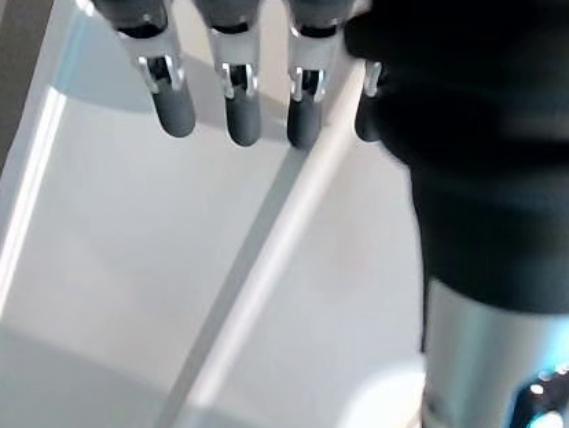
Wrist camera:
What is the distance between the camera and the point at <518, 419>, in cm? 7.0 centimetres
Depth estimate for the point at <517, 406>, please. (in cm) 6.9 centimetres
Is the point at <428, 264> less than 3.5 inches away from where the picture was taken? yes
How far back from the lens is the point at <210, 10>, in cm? 12.6 centimetres
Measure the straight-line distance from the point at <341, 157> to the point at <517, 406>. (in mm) 111 millimetres
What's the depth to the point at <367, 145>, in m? 0.164 metres
